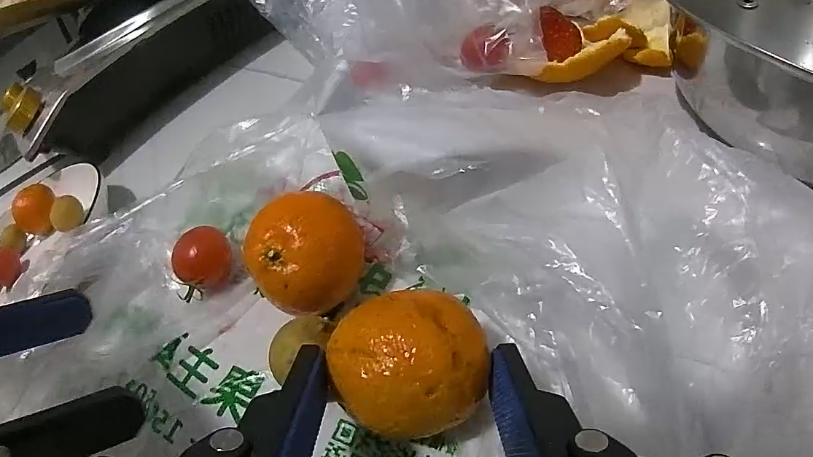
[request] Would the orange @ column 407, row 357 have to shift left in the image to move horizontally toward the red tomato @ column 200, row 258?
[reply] yes
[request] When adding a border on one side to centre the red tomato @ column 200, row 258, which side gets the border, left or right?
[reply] left
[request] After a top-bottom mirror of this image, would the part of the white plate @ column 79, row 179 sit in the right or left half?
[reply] left
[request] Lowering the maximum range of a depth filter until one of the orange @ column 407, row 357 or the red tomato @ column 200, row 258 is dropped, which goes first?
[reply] the red tomato
